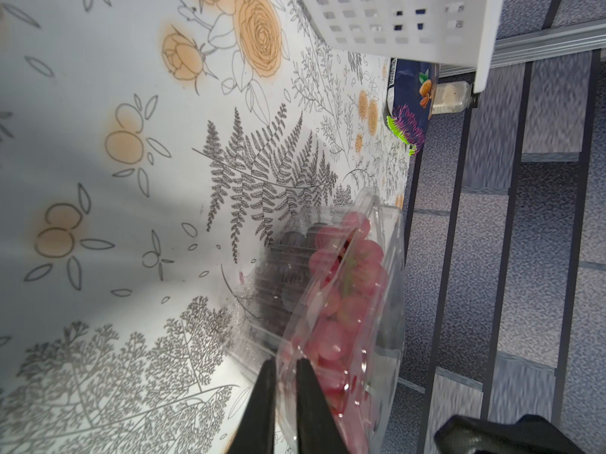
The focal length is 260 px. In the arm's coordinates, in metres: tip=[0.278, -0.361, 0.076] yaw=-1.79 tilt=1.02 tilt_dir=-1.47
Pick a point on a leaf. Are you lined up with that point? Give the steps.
Leaf: pixel (40, 271)
Where the gripper would land if lowered vertically: (187, 324)
Error right in the picture ~ -0.048 m
Error up in the picture ~ 0.041 m
Picture right, in the arm's axes = (cos(yaw), sin(yaw)) = (cos(-1.79), sin(-1.79)) = (-0.217, -0.976)
Picture up, in the arm's axes = (-sin(yaw), cos(yaw)) = (0.976, -0.217)
Move = error right * picture right + error up * picture up = -0.048 * (-0.217, -0.976) + 0.041 * (0.976, -0.217) = (0.050, 0.038) m
Target = tip + move = (0.278, -0.361) + (0.050, 0.038) = (0.328, -0.323) m
Distance to move = sqrt(0.050**2 + 0.038**2) = 0.063 m
Lined up (within 0.02 m)? 0.063 >= 0.02, so no
